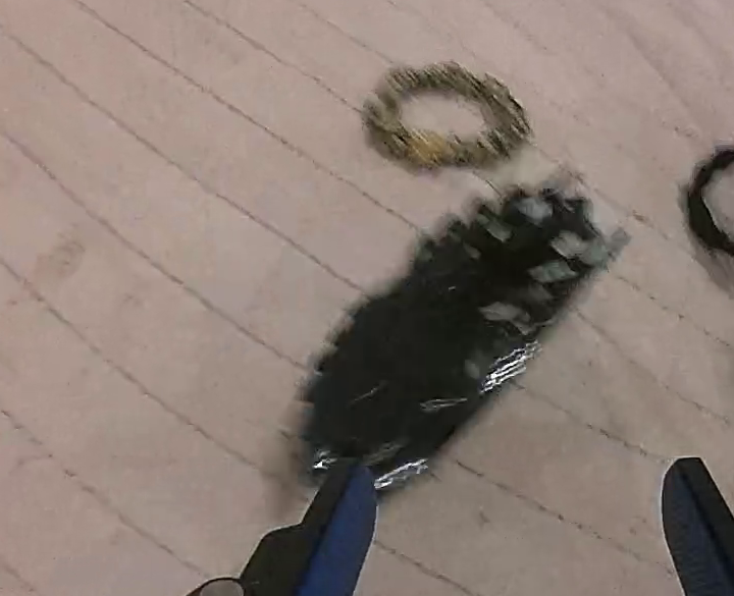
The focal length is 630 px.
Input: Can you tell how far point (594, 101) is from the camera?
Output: 0.269 m
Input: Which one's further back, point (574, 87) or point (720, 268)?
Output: point (574, 87)
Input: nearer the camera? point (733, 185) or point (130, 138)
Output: point (130, 138)
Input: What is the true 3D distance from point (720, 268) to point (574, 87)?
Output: 0.109 m
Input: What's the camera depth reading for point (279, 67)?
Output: 0.241 m
